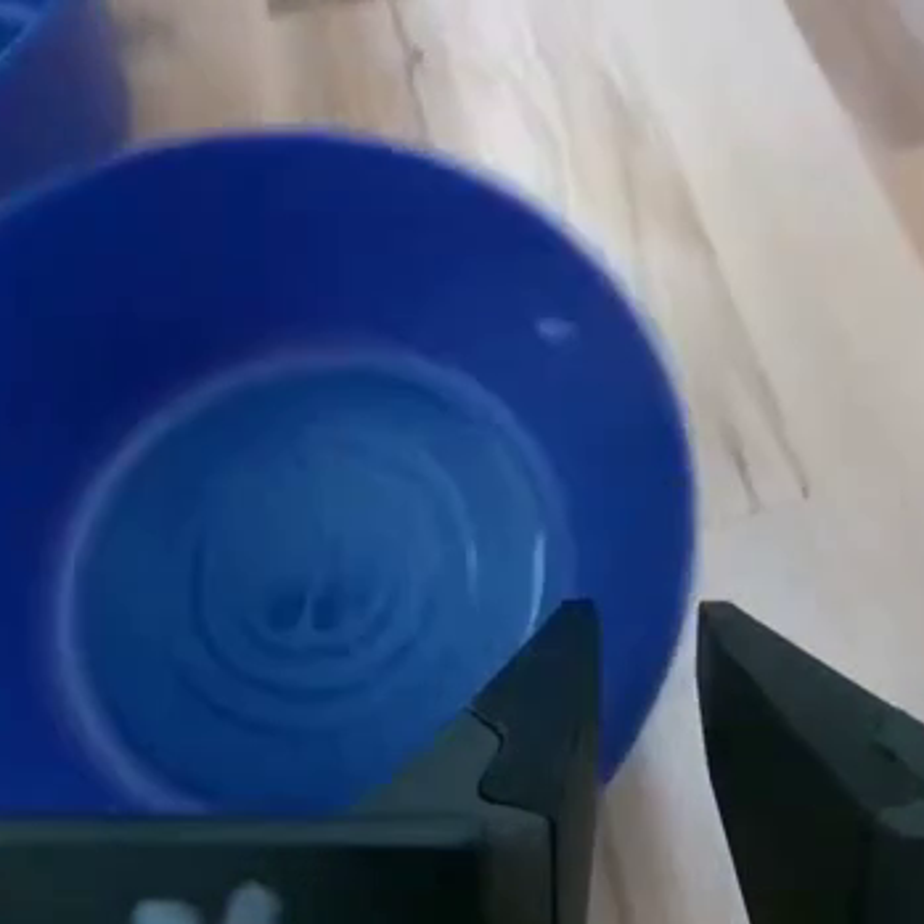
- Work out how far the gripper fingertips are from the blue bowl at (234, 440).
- 9.1 centimetres.
